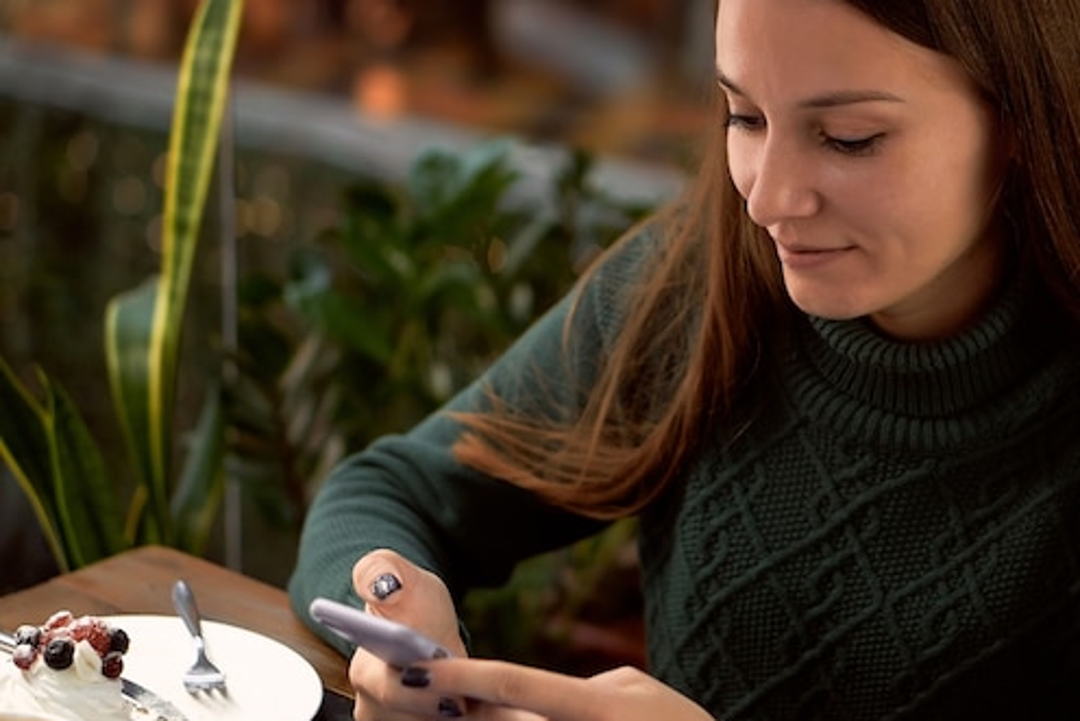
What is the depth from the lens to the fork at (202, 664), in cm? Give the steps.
Opposite edges: (182, 580), (201, 696)
Actual span across the line of sight: about 7.7 cm
Span in pixels = sqrt((201 - 182)^2 + (696 - 580)^2) = 118 px
Focal length: about 1670 px
Depth = focal length * actual span / span in pixels = 1670 * 7.7 / 118 = 109.0 cm
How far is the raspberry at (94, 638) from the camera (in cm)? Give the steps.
Opposite edges: (73, 629), (110, 649)
Actual span across the line of sight: about 2.7 cm
Span in pixels = sqrt((110 - 73)^2 + (649 - 629)^2) = 42 px
Depth = focal length * actual span / span in pixels = 1670 * 2.7 / 42 = 107.4 cm
